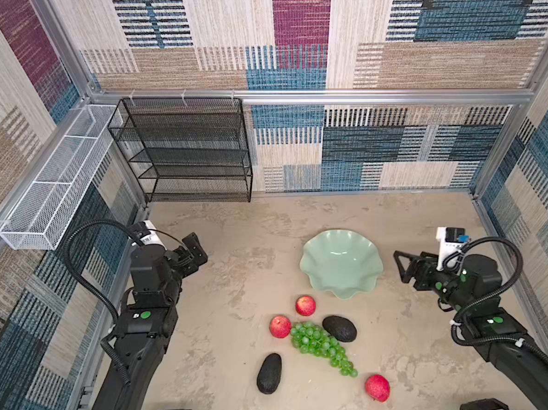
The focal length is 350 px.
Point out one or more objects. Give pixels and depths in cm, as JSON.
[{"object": "white wire mesh basket", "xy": [38, 221], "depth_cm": 71.4}, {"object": "black wire mesh shelf", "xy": [173, 149], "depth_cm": 112.5}]
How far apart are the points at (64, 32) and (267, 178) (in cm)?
66.2
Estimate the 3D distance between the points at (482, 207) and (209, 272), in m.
0.97
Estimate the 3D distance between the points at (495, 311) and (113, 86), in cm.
105.7
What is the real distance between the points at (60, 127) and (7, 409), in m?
0.62
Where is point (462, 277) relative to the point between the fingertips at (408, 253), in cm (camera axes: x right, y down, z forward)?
4.0, 3.1, -18.2
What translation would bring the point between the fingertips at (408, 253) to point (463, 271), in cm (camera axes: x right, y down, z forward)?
4.0, 2.0, -18.8
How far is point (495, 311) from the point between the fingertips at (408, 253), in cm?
22.7
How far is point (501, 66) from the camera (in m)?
0.93
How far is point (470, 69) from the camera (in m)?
0.94
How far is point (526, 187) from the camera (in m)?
1.01
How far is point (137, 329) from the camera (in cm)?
54.5
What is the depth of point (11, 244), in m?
0.66
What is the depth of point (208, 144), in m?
1.11
